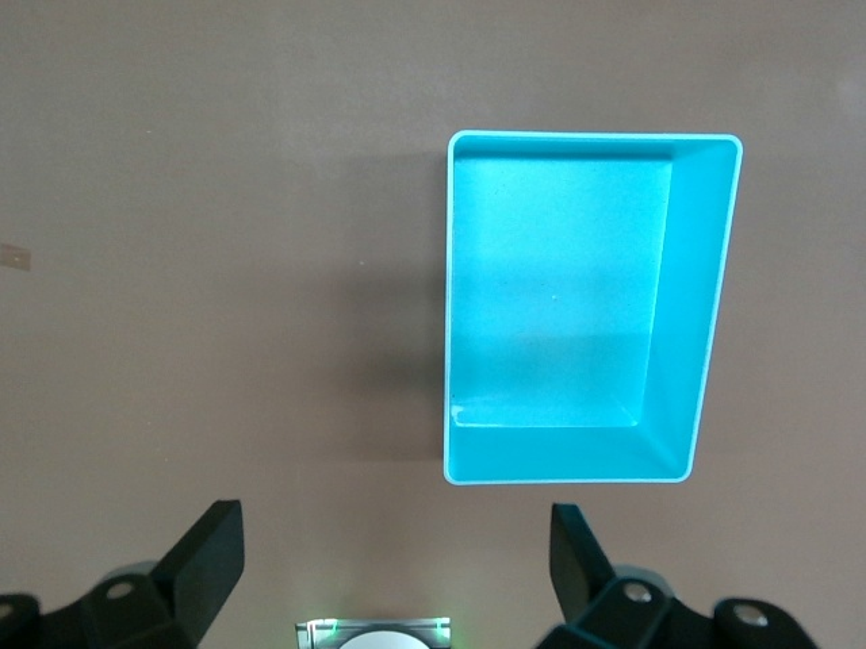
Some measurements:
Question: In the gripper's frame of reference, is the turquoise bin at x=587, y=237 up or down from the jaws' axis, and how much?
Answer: Move the gripper 10.8 cm up.

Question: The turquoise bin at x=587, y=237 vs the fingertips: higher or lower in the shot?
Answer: In the shot, the turquoise bin at x=587, y=237 appears higher than the fingertips.

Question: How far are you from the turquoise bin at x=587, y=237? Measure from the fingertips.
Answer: Around 43.9 cm to the turquoise bin.

